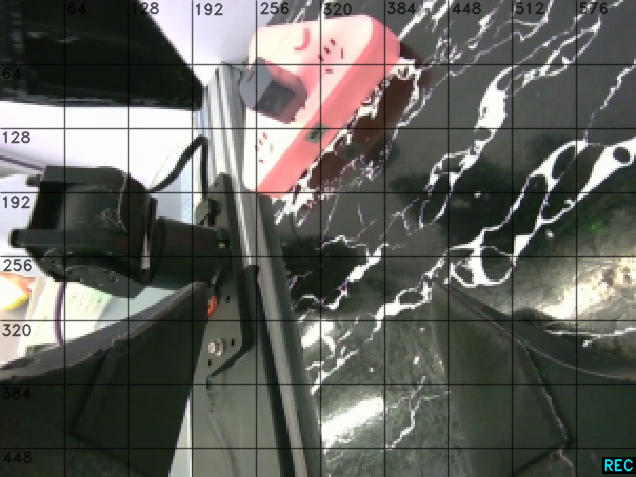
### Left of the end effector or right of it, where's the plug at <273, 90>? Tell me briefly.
From what I can see, left.

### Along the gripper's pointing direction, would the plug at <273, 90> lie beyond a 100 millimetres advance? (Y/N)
Y

